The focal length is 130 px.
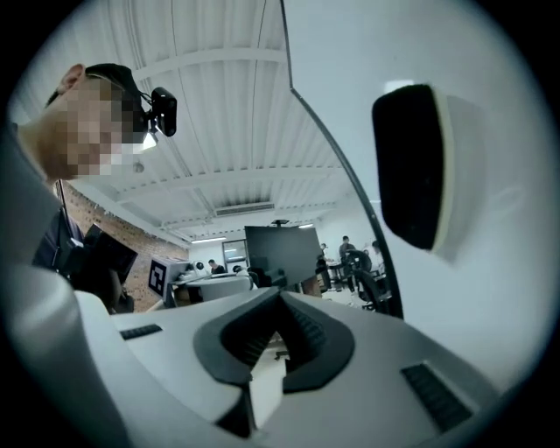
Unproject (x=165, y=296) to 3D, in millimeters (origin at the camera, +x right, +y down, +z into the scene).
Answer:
(-185, 122, 158)

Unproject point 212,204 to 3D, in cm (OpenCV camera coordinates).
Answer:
(-163.2, -42.1, 299.9)

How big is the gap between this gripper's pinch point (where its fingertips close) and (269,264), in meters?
1.289

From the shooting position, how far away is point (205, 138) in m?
1.462

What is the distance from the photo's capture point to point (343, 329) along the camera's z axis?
60 millimetres

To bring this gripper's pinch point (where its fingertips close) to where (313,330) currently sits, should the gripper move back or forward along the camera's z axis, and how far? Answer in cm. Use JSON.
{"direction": "back", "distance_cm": 4.0}

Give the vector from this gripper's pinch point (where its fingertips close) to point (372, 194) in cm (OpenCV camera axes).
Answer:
(12.4, -8.7, 3.7)

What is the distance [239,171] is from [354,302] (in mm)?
3623

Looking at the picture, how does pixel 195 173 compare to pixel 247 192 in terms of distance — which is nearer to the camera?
pixel 195 173

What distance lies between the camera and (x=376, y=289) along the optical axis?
58.6cm

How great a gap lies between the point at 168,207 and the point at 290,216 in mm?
3374

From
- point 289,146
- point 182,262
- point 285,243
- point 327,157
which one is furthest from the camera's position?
point 327,157

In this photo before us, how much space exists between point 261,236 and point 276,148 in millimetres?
1428

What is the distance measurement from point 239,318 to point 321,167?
292.6 centimetres

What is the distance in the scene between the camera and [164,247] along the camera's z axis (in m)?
3.115

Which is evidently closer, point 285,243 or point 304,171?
point 285,243

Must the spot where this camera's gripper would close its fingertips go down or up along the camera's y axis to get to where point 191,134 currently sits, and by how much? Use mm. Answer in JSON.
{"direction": "up", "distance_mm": 1178}

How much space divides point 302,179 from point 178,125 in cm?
247.1

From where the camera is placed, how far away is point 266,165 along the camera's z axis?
88.68 inches

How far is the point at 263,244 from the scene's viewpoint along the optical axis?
1.383 metres

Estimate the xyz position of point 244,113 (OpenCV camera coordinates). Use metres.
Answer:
(-0.414, -1.298, 1.291)

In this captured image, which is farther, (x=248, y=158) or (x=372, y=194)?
(x=248, y=158)

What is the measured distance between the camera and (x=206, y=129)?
1351mm

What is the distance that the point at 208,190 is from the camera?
2.498m

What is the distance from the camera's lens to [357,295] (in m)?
2.808

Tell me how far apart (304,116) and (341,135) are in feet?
6.029

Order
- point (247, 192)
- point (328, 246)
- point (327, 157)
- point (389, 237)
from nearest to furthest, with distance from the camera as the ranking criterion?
1. point (389, 237)
2. point (327, 157)
3. point (247, 192)
4. point (328, 246)
